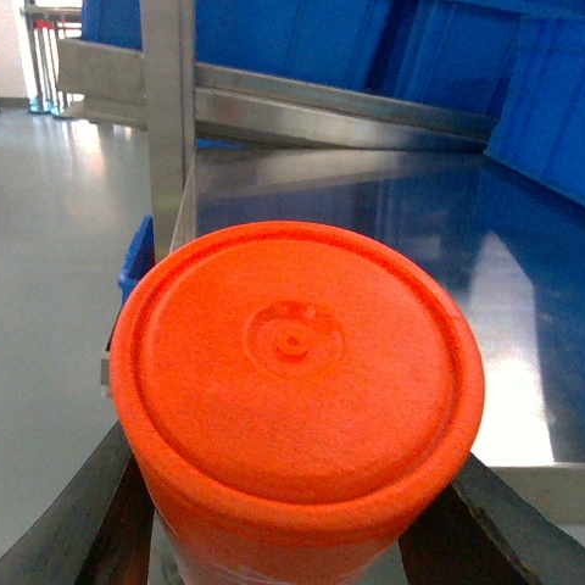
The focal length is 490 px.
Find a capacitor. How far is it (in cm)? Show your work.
Location: (297, 367)
Opposite edges: (137, 464), (470, 332)
Size in pixels = √((470 − 137)² + (464 − 332)²) = 358 px
Physical size ≈ 4.7 cm
Depth = focal length × physical size / size in pixels = 490 × 4.7 / 358 = 6.4 cm
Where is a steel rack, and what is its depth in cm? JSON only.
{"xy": [316, 102], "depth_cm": 69.0}
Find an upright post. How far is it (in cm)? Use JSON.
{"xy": [171, 110], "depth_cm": 65.5}
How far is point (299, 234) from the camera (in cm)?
7.3
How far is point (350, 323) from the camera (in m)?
0.067
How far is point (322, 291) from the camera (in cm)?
6.9
